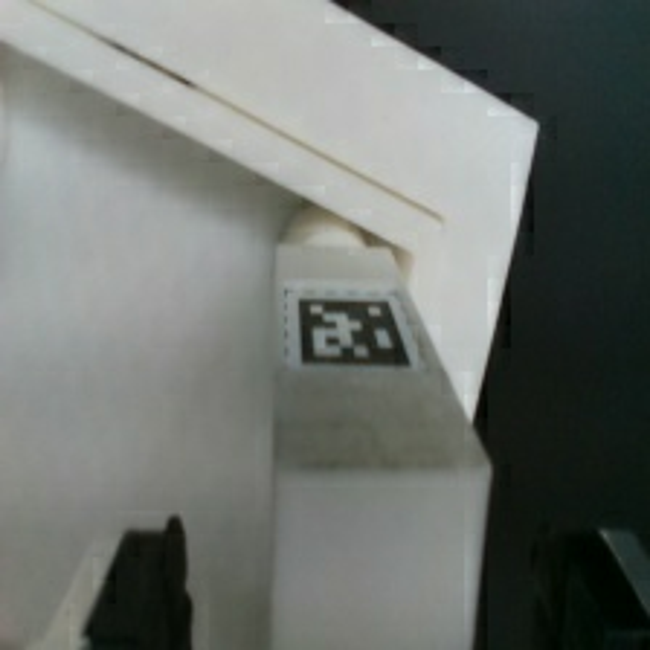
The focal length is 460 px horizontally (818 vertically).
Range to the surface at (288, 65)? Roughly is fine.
about 11 centimeters
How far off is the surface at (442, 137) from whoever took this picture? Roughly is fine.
about 12 centimeters
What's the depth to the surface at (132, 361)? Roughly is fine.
about 15 centimeters
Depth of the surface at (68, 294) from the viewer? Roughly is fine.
about 15 centimeters
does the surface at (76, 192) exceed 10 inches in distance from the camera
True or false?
false
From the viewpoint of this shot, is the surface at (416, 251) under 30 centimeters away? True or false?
true
